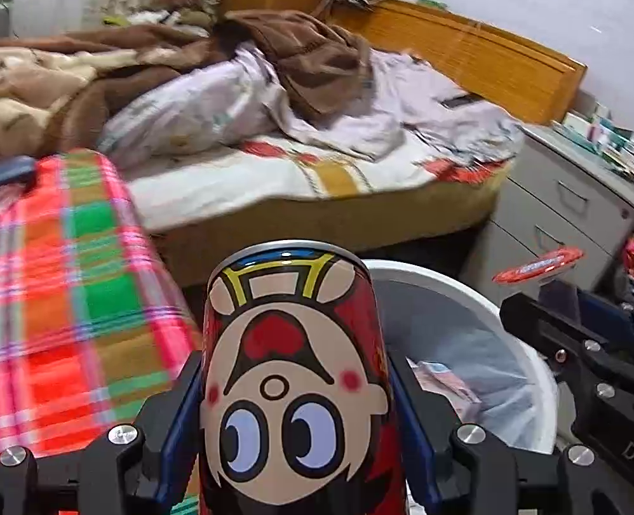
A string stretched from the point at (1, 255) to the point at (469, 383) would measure four hundred forty-two millimetres.
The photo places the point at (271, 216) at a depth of six hundred seventy-four millimetres.
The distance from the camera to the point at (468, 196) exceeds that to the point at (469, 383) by six hundred nineteen millimetres.
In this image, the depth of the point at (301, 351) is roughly eighty-seven millimetres.
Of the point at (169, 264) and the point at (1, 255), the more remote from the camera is the point at (169, 264).
